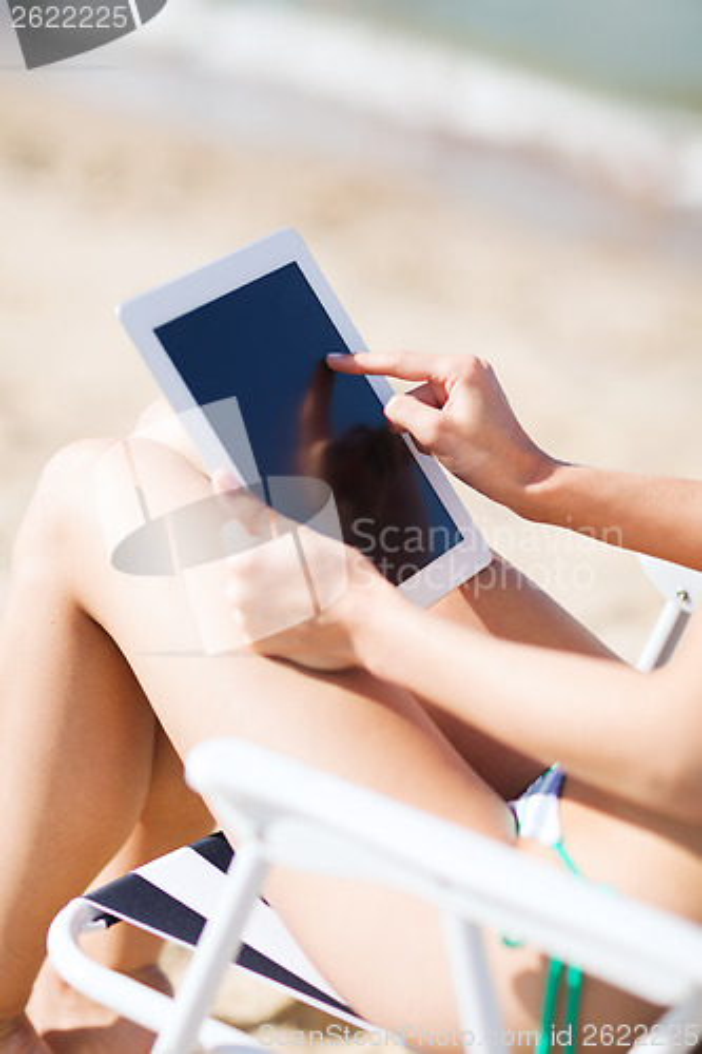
How far away from the viewer does pixel (287, 732) sit? (Unit: cm) A rough figure will do. Reply in plain English. -> The depth is 105 cm.
Is the camera more than 300 cm away from the tablet computer? -> No.
Can you tell how far pixel (47, 848) is from the camera? (Unit: cm) A rough figure will do. Reply in plain English. -> I'd estimate 116 cm.
Give the depth of pixel (260, 715) relative to the camera. (Unit: cm) A rough figure will do. Reply in plain English. -> That's 105 cm.
